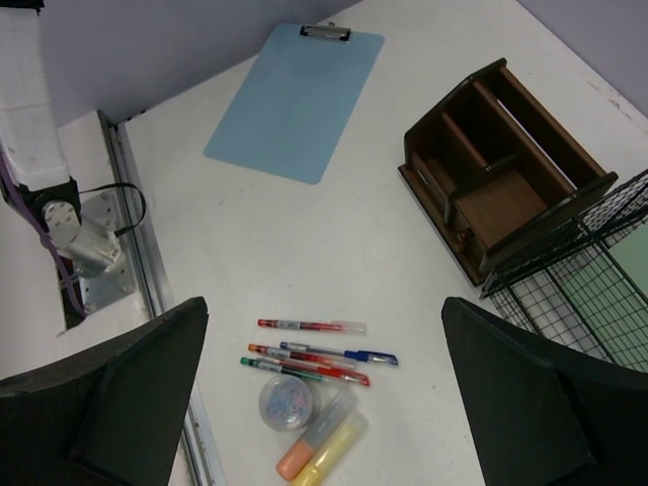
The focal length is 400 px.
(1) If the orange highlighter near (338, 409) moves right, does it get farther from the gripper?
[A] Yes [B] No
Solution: A
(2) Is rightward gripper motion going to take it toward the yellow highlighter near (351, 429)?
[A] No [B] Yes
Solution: B
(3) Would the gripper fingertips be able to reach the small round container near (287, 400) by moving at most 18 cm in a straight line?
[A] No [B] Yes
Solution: A
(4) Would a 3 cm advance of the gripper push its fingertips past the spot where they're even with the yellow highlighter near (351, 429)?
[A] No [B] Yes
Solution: A
